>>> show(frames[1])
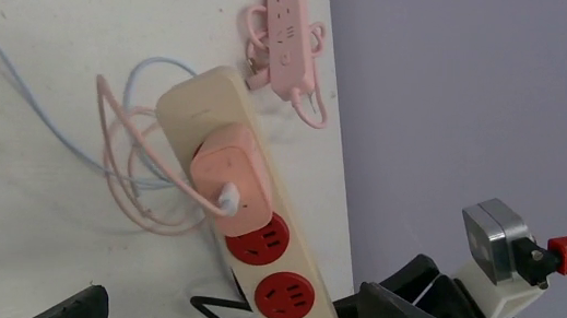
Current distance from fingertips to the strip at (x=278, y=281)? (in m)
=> Around 0.109 m, I'd say.
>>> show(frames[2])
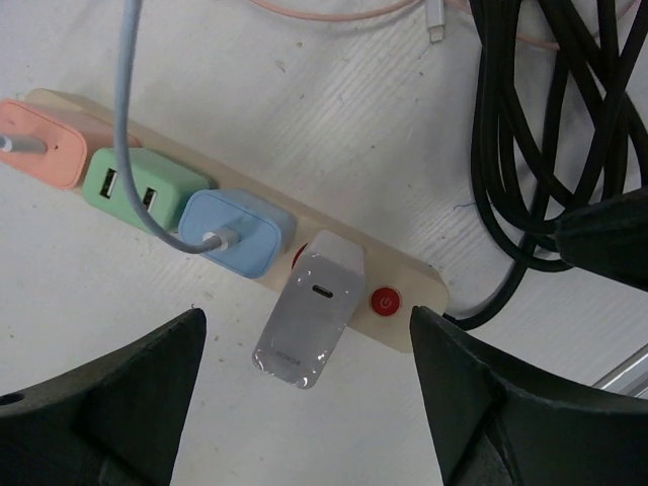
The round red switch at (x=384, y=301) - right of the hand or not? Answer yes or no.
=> yes
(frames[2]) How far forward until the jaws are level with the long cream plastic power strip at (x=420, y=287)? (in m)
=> 0.042 m along the approach axis.
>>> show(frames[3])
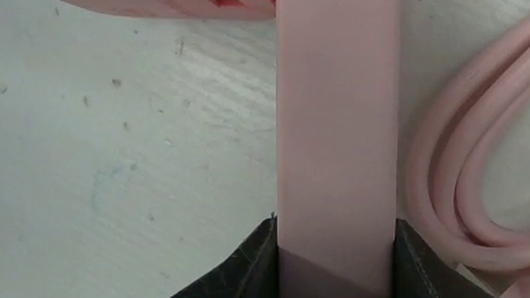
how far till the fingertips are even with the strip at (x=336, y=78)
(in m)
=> 0.008 m or so.
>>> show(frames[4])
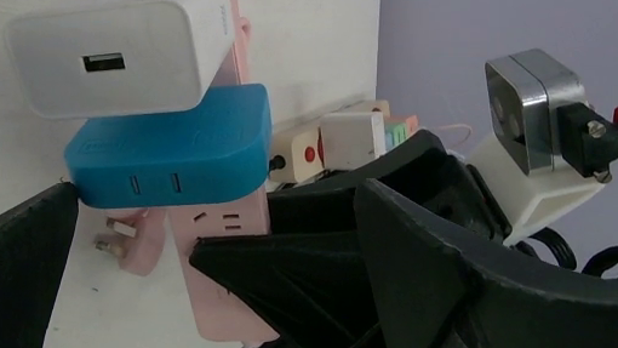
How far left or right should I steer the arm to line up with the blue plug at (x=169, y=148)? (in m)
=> 0.014 m to the left, approximately.
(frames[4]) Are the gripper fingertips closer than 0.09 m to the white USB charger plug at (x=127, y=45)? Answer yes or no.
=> yes
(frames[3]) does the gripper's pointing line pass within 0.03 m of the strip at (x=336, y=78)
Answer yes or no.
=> no
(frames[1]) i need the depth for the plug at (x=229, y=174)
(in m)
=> The depth is 0.188 m.
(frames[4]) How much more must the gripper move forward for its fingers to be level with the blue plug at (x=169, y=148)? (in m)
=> Looks like 0.006 m.
